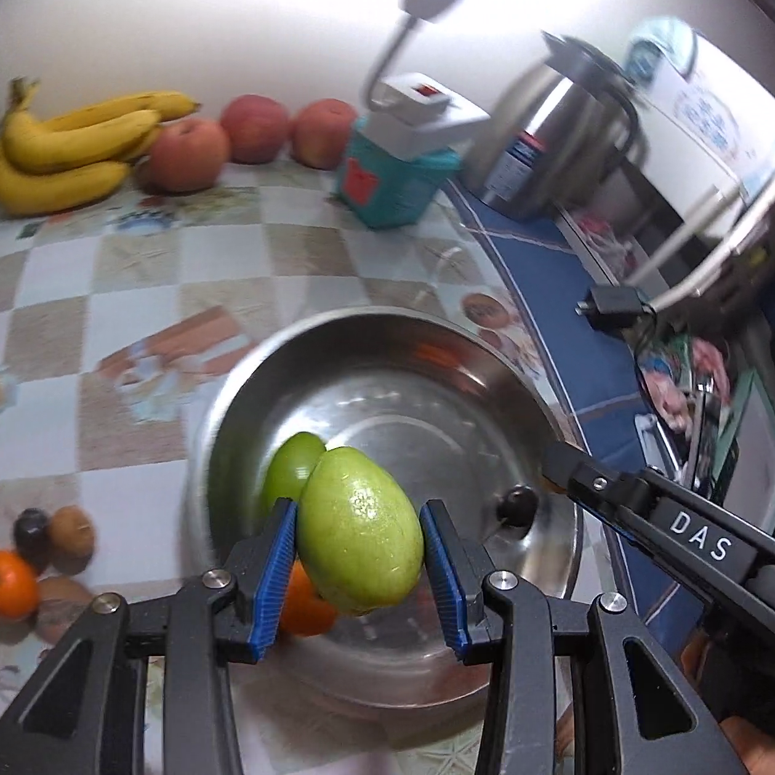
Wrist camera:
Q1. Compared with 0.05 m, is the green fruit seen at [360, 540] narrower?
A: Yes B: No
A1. A

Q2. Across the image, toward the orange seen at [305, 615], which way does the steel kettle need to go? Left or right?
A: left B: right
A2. A

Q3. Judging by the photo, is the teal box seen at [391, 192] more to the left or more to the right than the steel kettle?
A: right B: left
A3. B

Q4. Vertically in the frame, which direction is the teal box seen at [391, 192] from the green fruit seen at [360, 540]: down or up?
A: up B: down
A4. A

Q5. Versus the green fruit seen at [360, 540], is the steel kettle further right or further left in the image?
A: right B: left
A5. A

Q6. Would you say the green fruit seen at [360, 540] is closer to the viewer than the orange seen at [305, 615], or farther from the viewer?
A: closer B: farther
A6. A

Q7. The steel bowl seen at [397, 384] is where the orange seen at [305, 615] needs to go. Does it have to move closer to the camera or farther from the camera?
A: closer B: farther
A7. B

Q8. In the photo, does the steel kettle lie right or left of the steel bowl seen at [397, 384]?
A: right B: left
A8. A

